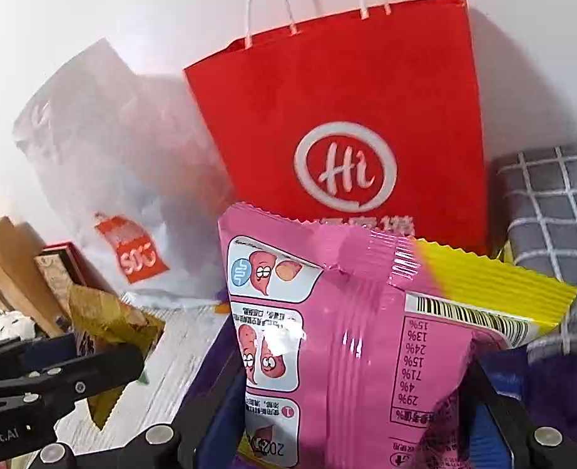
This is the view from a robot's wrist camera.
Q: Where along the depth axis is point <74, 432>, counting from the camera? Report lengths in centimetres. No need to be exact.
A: roughly 37 cm
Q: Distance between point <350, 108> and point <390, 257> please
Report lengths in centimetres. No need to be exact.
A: roughly 20 cm
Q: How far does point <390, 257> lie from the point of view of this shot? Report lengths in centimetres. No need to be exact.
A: roughly 10 cm
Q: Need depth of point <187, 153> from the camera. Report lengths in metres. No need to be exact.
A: roughly 0.40 m
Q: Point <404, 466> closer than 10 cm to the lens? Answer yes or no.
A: yes
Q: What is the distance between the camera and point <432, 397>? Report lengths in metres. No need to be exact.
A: roughly 0.08 m
